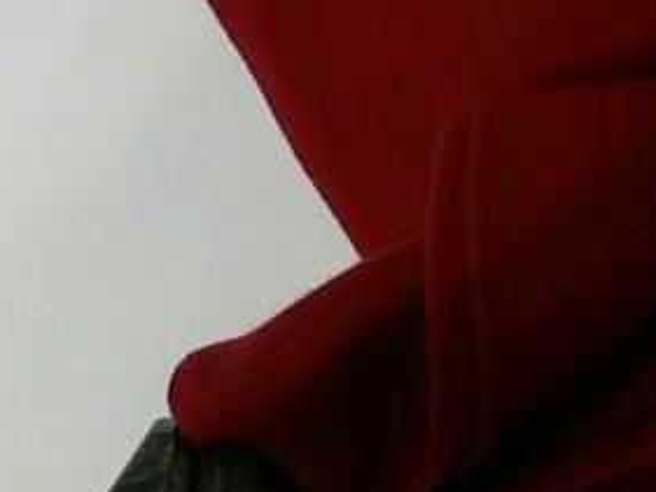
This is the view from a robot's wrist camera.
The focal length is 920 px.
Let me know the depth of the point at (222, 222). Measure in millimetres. 221
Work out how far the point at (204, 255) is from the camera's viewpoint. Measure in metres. 0.226
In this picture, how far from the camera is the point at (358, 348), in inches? 5.2
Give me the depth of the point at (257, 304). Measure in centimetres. 22.0
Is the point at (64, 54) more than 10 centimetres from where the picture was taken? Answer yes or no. Yes
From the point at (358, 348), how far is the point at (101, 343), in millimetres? 143
